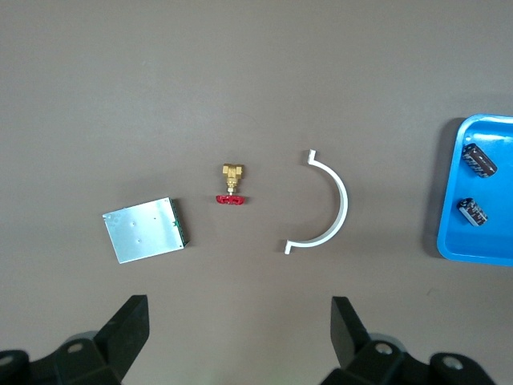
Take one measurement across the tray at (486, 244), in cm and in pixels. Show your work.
Physical span ≈ 26.2 cm
Edges: (474, 115), (474, 261)
Span in pixels = 261 − 115 = 146 px
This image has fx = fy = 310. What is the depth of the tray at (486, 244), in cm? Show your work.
Depth = focal length × physical span / span in pixels = 310 × 26.2 / 146 = 55.6 cm
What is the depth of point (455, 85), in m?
0.55
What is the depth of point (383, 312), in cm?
61.8
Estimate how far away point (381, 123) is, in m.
0.56
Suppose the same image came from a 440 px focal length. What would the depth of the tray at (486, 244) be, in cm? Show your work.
Depth = focal length × physical span / span in pixels = 440 × 26.2 / 146 = 79.0 cm
